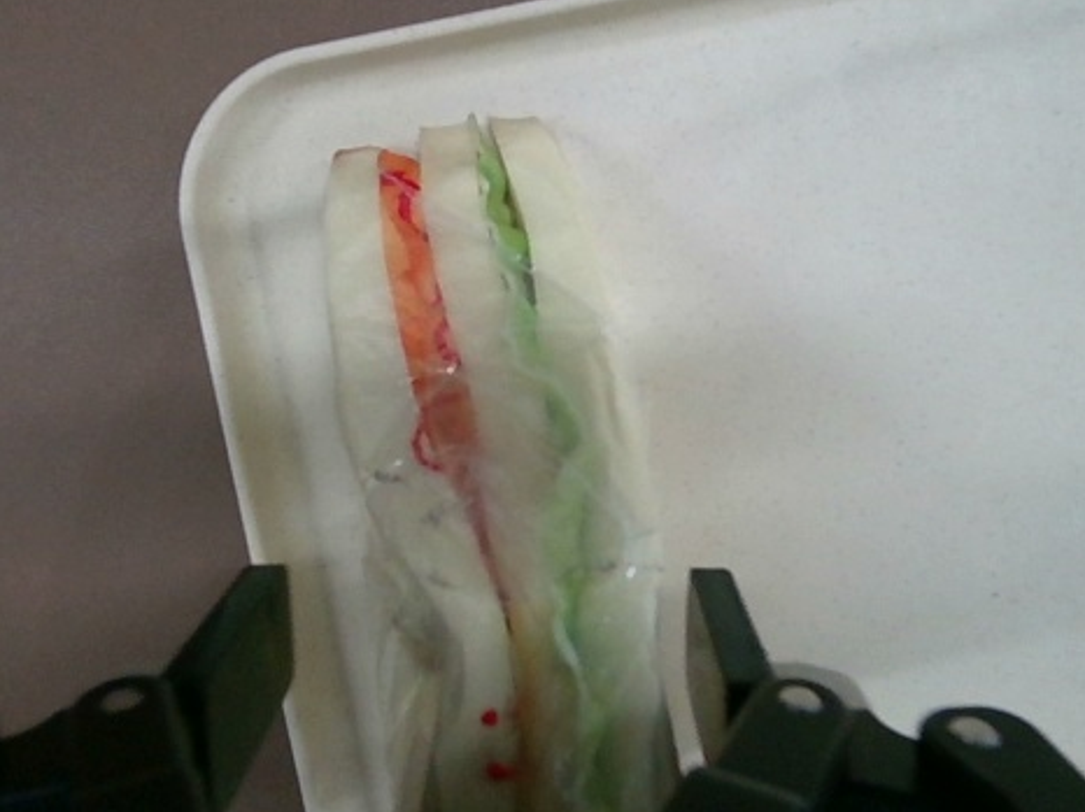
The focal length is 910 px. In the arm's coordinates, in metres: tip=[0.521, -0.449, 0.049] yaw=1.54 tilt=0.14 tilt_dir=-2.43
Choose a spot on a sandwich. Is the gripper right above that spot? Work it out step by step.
Sandwich: at (485, 508)
Where the gripper would land: (493, 598)
Offset right in the picture: about 0.002 m
Offset up in the picture: about 0.023 m
Picture right, in the arm's axes = (cos(yaw), sin(yaw)) = (cos(1.54), sin(1.54)) = (0.031, 1.000)
Picture up, in the arm's axes = (-sin(yaw), cos(yaw)) = (-1.000, 0.031)
Move = offset right * picture right + offset up * picture up = 0.002 * (0.031, 1.000) + 0.023 * (-1.000, 0.031) = (-0.023, 0.003) m
Target = tip + move = (0.521, -0.449) + (-0.023, 0.003) = (0.498, -0.446) m
Distance to move = sqrt((-0.023)^2 + 0.003^2) = 0.023 m
Lined up (within 0.02 m)? 0.023 >= 0.02, so no
